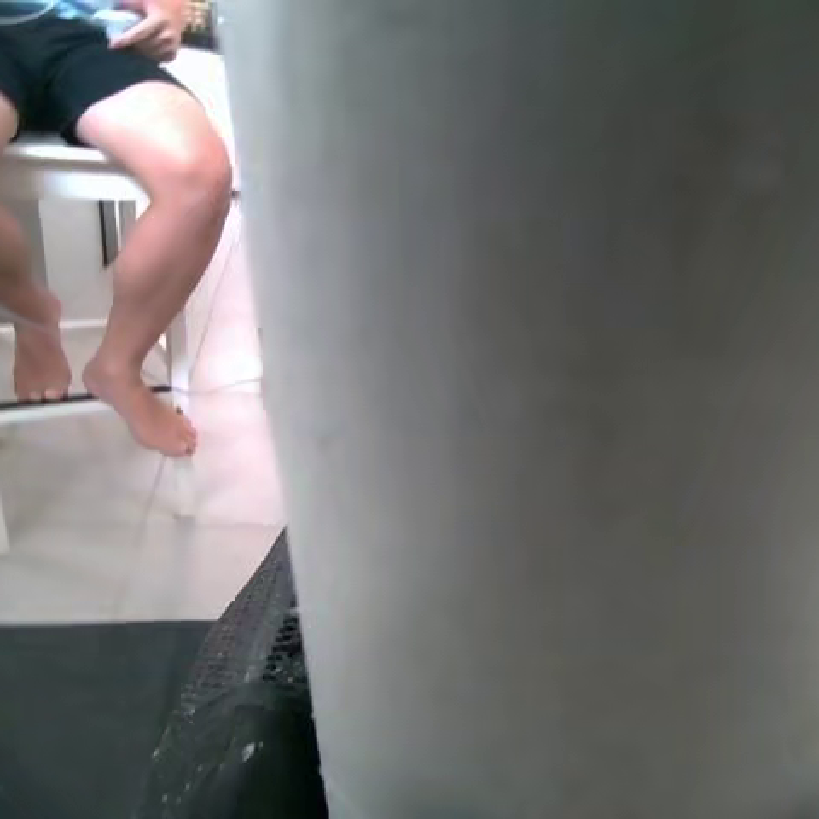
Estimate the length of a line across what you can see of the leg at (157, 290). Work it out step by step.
Actual size ≈ 54.0 cm
Edges: (152, 82), (162, 450)
Apparent size = √((162 − 152)² + (450 − 82)²) = 368 px
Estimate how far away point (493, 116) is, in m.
0.042
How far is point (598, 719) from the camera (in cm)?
5.8
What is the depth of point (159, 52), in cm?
95.3
